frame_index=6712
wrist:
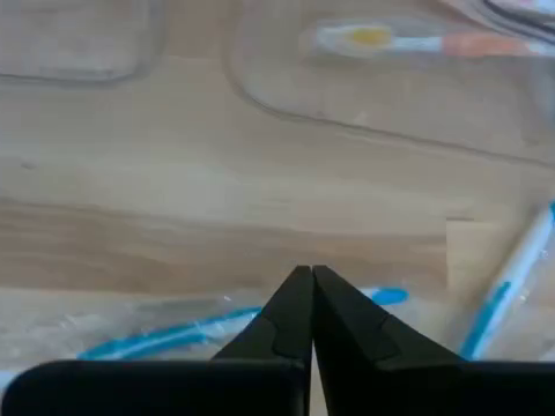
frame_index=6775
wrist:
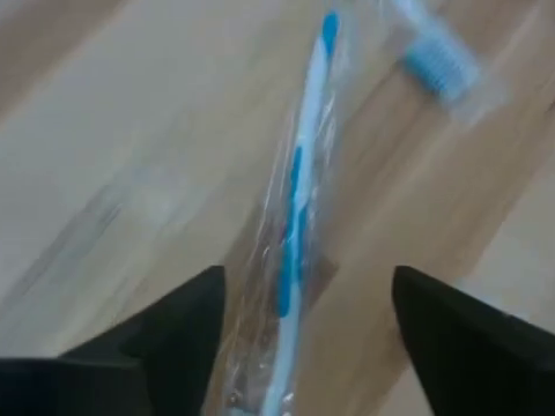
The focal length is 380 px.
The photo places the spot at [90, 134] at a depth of 14.2 centimetres.
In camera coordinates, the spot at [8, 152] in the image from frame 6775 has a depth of 13.7 centimetres.
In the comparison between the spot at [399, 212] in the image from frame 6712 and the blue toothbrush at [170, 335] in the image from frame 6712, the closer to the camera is the blue toothbrush at [170, 335] in the image from frame 6712.
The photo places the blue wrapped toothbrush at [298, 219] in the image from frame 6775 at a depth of 14.7 centimetres.
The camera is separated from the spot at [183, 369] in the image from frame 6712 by 3.4 centimetres.
